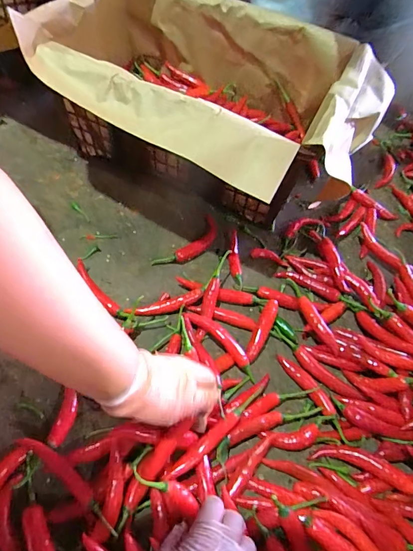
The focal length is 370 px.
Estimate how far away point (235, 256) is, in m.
0.616
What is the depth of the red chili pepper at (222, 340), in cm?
53.1
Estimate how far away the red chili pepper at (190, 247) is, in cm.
63.0
